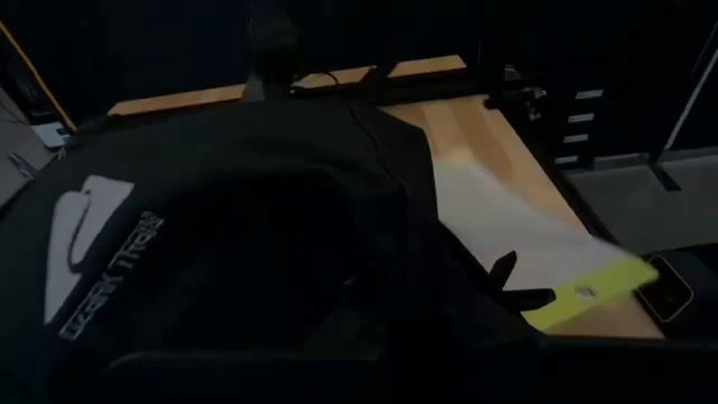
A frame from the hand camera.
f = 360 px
What is the Euclidean distance between the surface at column 33, row 42 and the surface at column 110, row 103? I need it in inches. No need to be exact. Tell me briefly. ~10 inches
What is the Euclidean distance between the surface at column 108, row 302 and the surface at column 686, row 111? I need it in inches. No need to be exact. Tell me briefly. ~86 inches
What is the Euclidean distance between the surface at column 652, row 199 and the surface at column 251, row 48? I need it in inches. No need to be exact. Tell me briefly. ~70 inches
Which is closer: the surface at column 108, row 302, the surface at column 692, row 336? Tell me briefly. The surface at column 108, row 302, it seems.
camera to the surface at column 251, row 48 longer than camera to the surface at column 110, row 103? No
Say which is more distant from the camera: the surface at column 33, row 42 or the surface at column 686, row 111. Tell me briefly. the surface at column 686, row 111
Estimate depth: the surface at column 652, row 199. I need it in inches. No need to be exact. Tell me briefly. About 62 inches.
